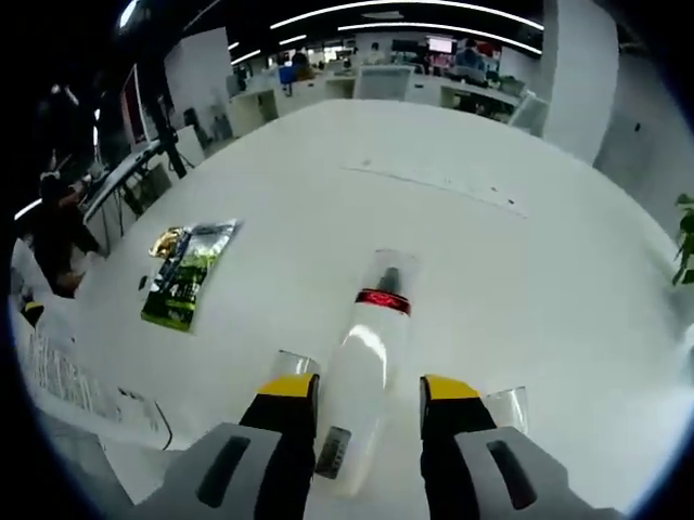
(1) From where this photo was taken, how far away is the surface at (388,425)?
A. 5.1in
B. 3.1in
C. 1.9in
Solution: A. 5.1in
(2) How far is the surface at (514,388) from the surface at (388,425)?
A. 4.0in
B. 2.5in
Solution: A. 4.0in
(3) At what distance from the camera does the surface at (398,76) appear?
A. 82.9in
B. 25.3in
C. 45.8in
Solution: C. 45.8in
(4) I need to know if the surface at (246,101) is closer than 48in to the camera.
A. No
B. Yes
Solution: A. No
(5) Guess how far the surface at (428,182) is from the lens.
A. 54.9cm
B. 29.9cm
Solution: B. 29.9cm
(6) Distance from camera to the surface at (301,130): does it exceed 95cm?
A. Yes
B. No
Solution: B. No
